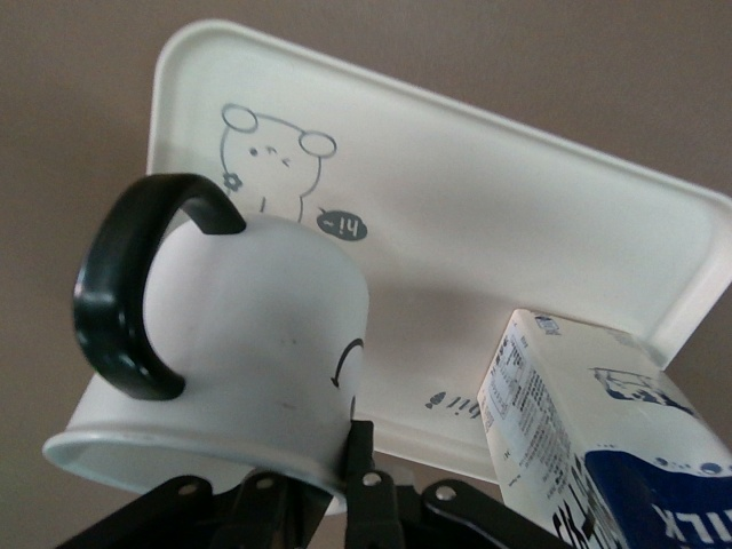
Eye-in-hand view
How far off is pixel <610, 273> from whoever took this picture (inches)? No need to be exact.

Its depth is about 10 in.

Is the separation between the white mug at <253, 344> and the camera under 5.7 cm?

no

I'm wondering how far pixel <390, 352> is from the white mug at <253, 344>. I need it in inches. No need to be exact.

I'd say 6 in.

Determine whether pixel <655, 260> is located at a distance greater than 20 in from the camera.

no

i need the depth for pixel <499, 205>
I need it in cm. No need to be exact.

Around 23 cm.

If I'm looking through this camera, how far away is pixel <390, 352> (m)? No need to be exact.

The camera is 0.28 m from pixel <390, 352>.

